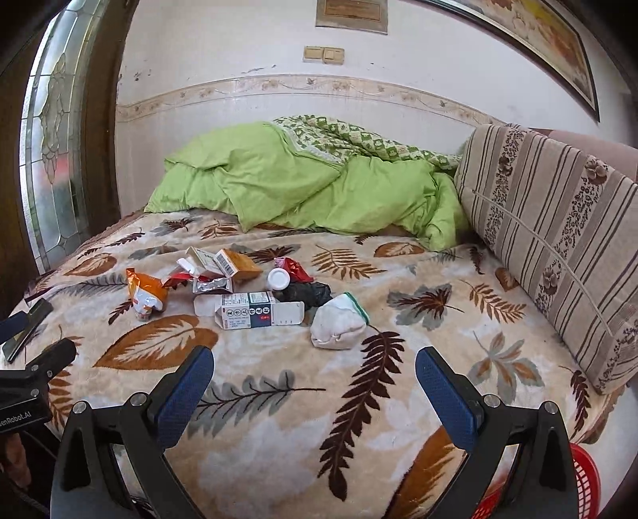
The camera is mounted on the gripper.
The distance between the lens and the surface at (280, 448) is 17.8 cm.
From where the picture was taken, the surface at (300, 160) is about 69.2 cm away.
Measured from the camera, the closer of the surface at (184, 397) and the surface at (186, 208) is the surface at (184, 397).
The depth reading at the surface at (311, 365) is 26.8 cm.
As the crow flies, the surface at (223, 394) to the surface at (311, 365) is 10.5 cm.
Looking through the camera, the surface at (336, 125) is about 79.6 cm away.
